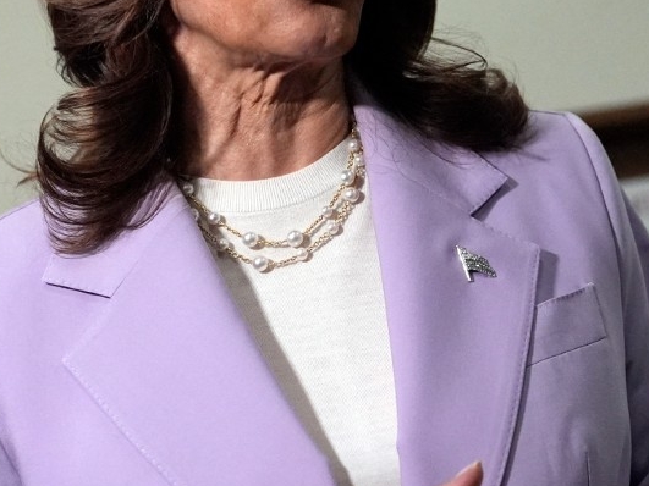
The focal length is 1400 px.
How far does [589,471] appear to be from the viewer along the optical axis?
118 cm

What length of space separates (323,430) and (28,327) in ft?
0.90

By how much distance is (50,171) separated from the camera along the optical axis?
1300 mm

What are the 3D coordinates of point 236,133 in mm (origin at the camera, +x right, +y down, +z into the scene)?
(-84, -105, 1335)

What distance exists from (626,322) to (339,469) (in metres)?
0.32

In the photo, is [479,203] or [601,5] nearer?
[479,203]

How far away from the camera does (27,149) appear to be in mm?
3783

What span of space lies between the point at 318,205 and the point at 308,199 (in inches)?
0.5

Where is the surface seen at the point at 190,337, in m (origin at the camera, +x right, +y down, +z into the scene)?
(-0.11, 0.08, 1.19)

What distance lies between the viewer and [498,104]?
1381mm

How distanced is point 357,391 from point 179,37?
39cm

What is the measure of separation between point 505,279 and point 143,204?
0.33 metres

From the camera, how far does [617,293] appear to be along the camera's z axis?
1.28m

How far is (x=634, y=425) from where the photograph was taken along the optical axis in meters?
1.29

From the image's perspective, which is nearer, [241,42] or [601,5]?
[241,42]

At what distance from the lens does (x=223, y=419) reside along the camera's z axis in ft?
3.77

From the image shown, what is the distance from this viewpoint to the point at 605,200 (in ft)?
4.34

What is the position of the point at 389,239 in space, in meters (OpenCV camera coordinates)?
(0.06, 0.00, 1.24)

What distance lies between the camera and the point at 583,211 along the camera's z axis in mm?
1301

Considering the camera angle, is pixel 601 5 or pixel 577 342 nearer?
pixel 577 342

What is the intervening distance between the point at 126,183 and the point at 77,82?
15 centimetres
